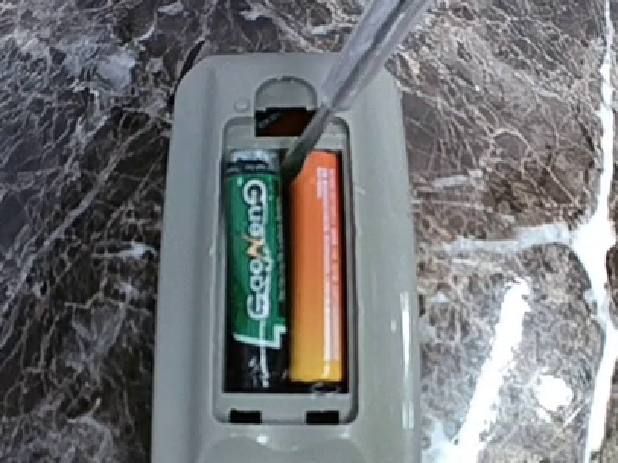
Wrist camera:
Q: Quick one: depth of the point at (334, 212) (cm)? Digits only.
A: 9.5
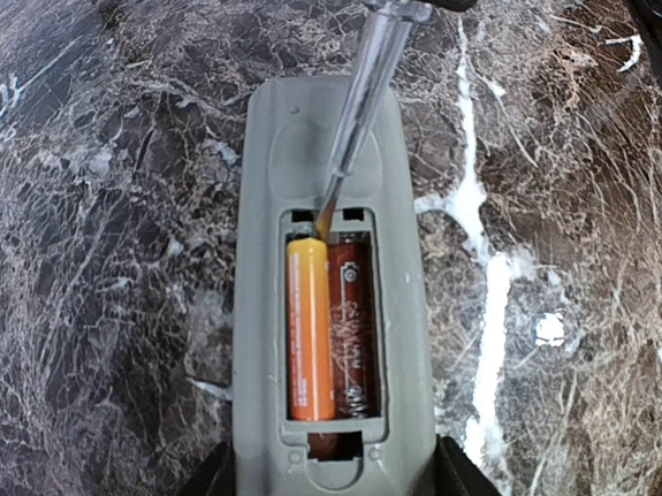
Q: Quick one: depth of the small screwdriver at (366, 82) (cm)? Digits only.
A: 7.0
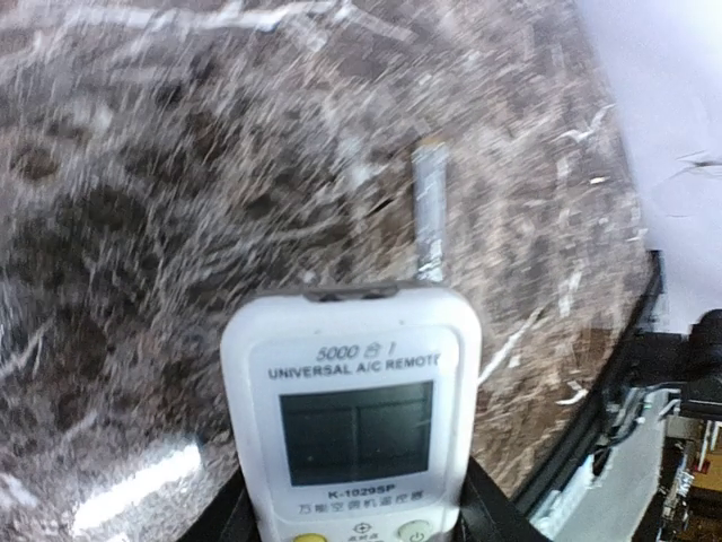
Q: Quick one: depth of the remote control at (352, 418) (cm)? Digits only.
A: 6.8
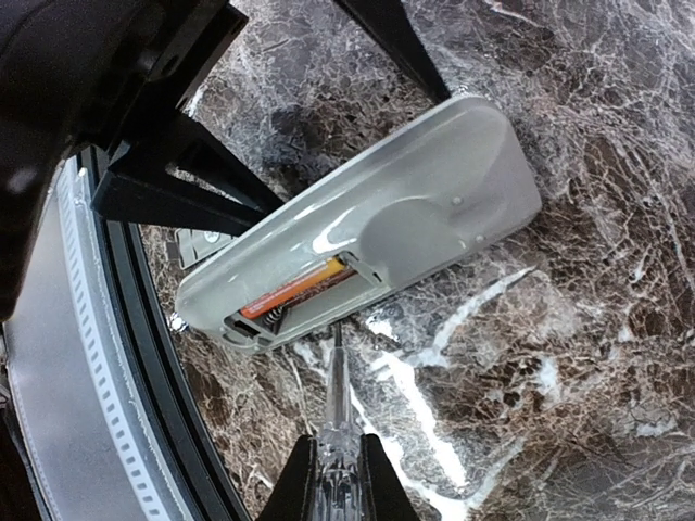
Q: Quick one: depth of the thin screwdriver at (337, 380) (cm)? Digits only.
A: 11.1
